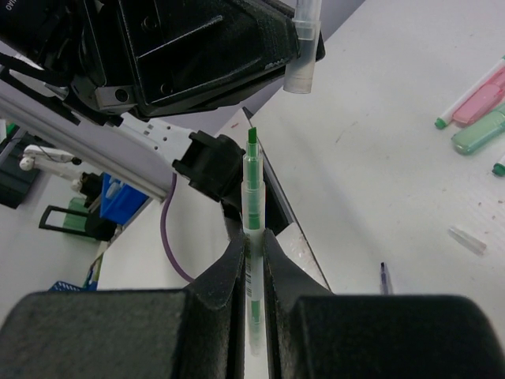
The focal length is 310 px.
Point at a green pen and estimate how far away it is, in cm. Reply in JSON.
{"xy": [251, 178], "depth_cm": 13.3}
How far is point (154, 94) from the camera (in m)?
0.141
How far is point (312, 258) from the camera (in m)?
0.394
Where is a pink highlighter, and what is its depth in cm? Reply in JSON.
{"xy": [485, 98], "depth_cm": 32.6}
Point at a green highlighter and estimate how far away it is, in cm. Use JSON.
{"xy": [481, 130], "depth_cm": 31.2}
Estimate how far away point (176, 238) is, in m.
0.663
